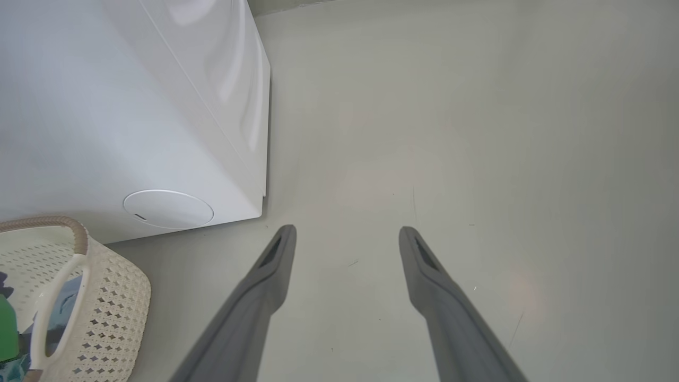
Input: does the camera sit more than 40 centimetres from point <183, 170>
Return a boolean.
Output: false
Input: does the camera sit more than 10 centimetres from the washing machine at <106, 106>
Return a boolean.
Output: true
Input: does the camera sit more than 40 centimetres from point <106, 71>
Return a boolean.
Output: false
